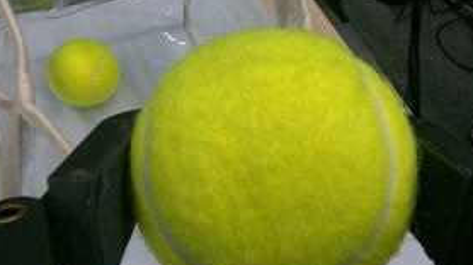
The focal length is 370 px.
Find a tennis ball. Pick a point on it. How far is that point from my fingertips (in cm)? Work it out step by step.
Where the fingertips would meet: pixel (261, 141), depth ≈ 11.2 cm
Tennis ball: pixel (274, 153), depth ≈ 6.9 cm
Ahead = object depth − fingertip depth = 6.9 − 11.2 = -4.3 cm
Right of the fingertips ≈ -0.1 cm
Down from the fingertips ≈ -0.1 cm
Distance = √(ahead² + right² + down²) = √((-4.3)² + (-0.1)² + (-0.1)²) = 4.3 cm
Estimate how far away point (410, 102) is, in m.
1.332
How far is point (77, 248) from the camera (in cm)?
7.0
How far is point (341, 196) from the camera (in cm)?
6.9
